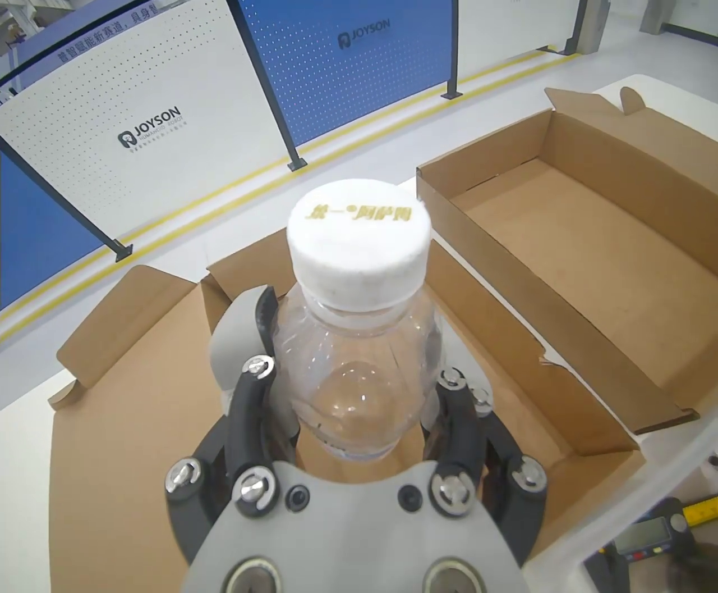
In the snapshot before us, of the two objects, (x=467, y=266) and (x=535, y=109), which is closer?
(x=467, y=266)

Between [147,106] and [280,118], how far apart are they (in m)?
0.81

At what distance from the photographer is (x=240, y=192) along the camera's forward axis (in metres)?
2.03

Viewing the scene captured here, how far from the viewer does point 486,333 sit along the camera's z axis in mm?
237

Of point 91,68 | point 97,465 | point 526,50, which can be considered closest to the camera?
point 97,465

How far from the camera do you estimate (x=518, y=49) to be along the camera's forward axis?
2.14 m

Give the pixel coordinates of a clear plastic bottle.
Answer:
(360,382)

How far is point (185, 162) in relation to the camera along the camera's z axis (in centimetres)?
179.1

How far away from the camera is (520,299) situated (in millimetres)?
249

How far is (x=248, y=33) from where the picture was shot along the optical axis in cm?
144.7

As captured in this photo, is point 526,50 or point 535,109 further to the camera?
point 526,50

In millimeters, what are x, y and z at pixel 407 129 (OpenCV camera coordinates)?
(411, -1367, 2004)

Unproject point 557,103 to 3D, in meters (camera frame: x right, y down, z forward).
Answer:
(0.270, -0.273, 0.331)

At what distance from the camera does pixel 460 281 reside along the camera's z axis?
0.23 m

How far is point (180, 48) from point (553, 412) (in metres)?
2.23

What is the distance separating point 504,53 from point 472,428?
10.752 ft

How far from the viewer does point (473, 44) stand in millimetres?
1984

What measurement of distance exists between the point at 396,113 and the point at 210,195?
1.62 m
